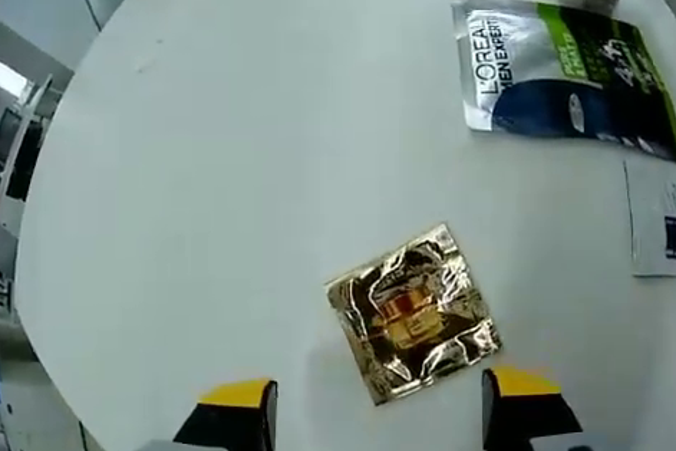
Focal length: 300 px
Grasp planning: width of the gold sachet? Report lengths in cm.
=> 6 centimetres.
